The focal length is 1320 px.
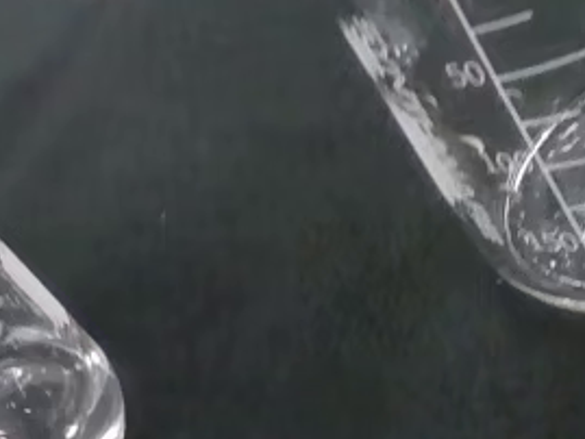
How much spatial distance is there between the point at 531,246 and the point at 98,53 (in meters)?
0.191

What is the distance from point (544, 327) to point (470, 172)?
3.6 centimetres

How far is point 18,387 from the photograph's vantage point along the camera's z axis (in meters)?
0.237

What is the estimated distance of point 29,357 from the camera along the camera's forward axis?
0.787ft

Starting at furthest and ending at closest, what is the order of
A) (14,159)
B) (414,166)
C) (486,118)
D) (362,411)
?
(14,159) → (414,166) → (362,411) → (486,118)

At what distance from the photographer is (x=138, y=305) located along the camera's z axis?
0.281 meters

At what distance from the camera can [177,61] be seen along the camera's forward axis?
34.7cm

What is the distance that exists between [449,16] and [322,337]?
88 millimetres

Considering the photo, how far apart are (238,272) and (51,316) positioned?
4.3 centimetres

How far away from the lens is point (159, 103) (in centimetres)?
33.7

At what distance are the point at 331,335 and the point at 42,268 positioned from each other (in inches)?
3.57

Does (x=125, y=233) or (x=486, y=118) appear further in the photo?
(x=125, y=233)

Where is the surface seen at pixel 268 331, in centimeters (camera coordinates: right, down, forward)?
(-0.5, 2.2, 25.6)

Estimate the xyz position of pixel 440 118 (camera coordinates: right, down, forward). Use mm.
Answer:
(21, -15, 194)

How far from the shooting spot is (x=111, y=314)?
0.284 meters

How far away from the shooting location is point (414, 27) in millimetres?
179

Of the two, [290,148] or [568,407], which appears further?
[290,148]

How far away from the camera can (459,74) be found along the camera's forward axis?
184mm

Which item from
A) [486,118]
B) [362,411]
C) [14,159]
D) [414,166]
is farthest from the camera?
[14,159]

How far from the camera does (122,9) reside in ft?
1.265

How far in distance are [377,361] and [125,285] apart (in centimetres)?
7.3

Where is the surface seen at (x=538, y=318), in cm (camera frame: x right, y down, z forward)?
(4.1, 1.6, 22.7)
